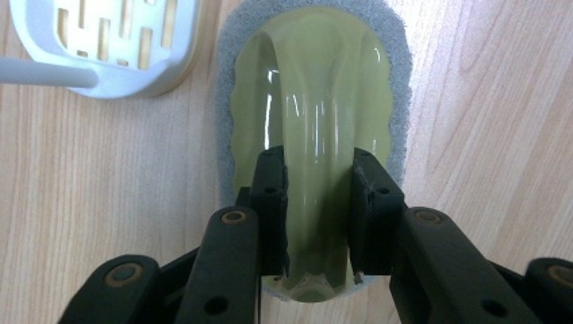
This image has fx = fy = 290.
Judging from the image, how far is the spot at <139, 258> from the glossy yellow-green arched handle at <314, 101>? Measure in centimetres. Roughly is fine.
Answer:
6cm
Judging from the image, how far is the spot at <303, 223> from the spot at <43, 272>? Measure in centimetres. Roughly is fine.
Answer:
17cm
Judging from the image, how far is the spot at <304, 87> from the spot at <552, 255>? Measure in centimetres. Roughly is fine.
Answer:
17cm
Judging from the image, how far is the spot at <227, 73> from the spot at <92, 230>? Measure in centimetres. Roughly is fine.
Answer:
12cm
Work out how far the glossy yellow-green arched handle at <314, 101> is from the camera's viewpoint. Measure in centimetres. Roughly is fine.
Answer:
9cm
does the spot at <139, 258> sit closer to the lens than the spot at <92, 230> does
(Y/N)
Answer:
Y
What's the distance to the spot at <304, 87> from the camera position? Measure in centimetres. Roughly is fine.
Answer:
9cm
